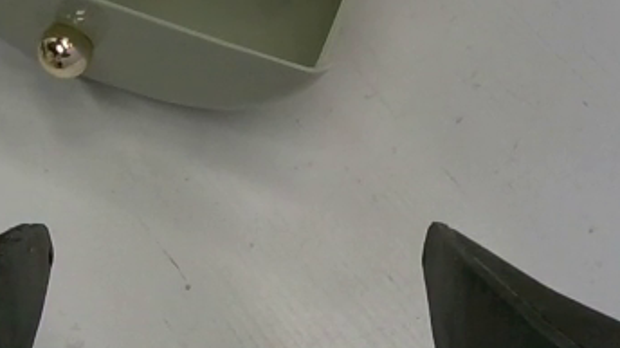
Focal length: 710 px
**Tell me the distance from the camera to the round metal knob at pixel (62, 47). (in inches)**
11

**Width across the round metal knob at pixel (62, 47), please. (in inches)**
1

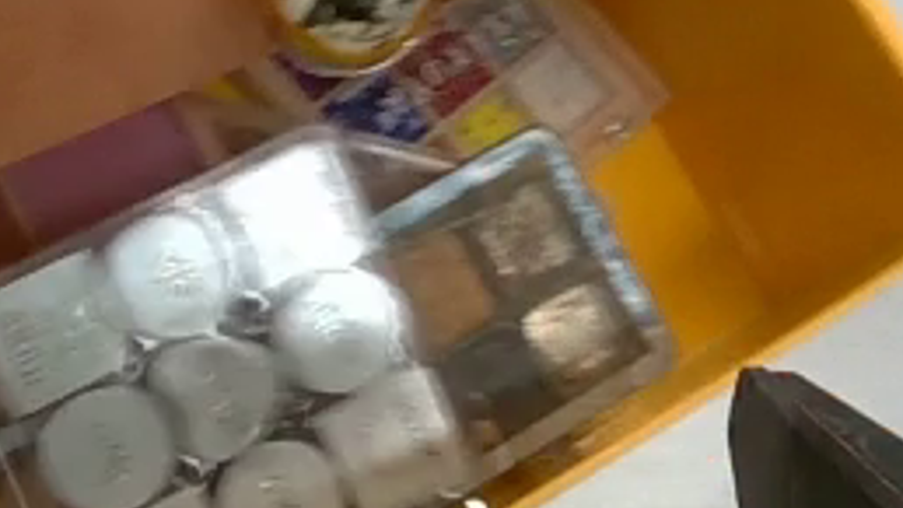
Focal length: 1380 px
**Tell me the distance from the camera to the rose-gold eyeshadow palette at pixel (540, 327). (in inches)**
9

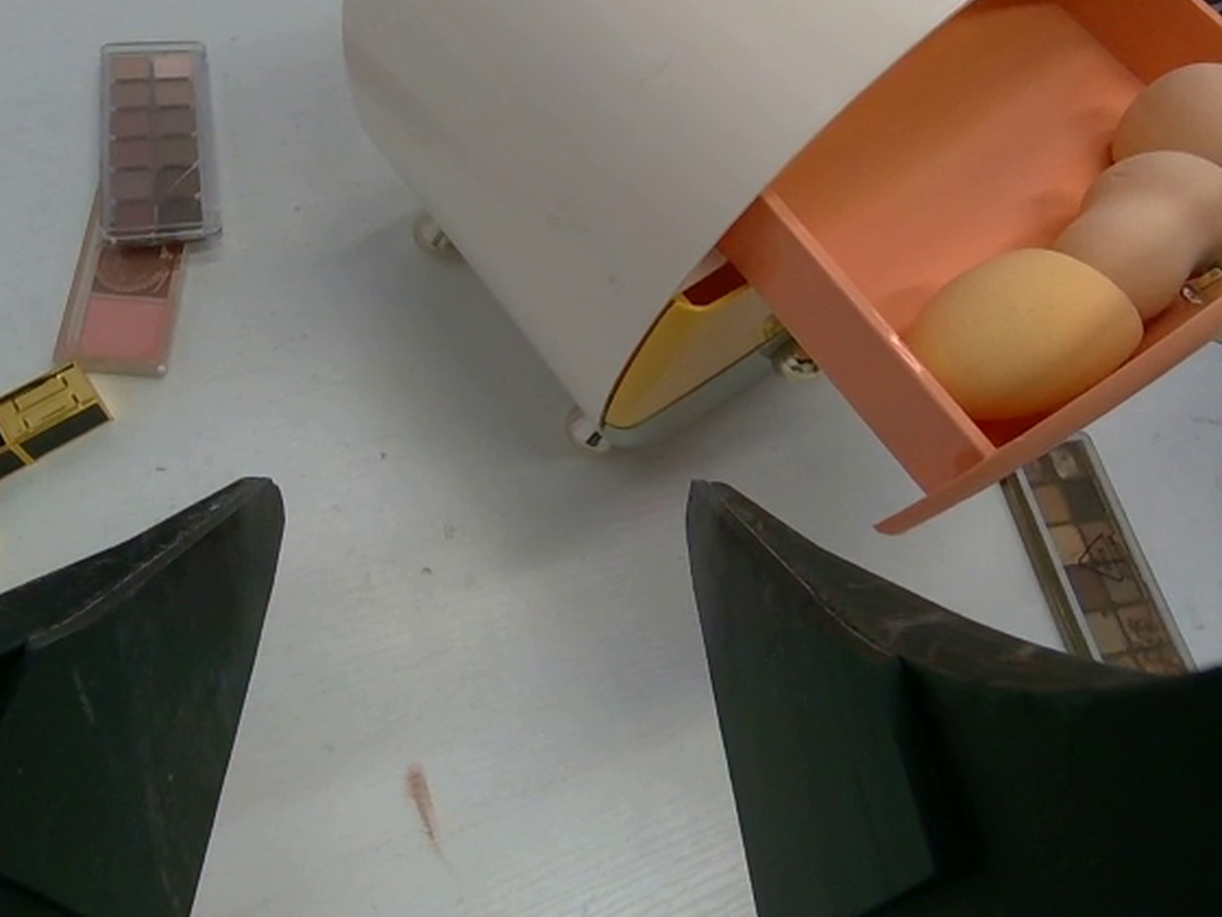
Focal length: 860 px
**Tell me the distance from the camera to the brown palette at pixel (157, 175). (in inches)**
16

